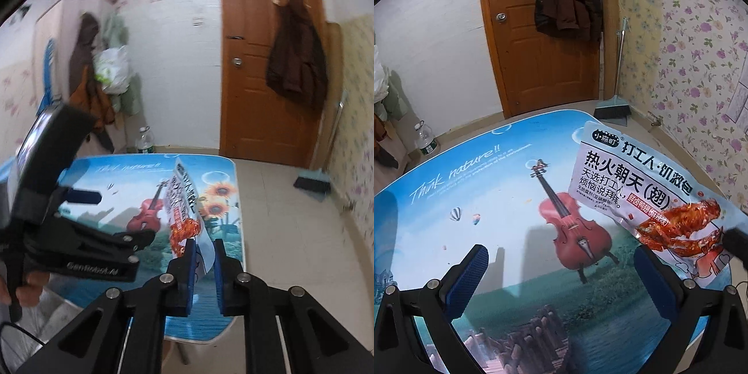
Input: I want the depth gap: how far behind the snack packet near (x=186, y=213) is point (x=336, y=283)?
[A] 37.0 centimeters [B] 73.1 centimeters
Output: A
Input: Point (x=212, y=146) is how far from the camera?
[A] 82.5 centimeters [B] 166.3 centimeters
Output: B
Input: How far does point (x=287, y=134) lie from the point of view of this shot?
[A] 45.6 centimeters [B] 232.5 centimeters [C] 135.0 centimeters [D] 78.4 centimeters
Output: C
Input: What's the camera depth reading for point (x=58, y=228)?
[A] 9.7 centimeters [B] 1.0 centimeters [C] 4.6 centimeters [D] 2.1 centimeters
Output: A
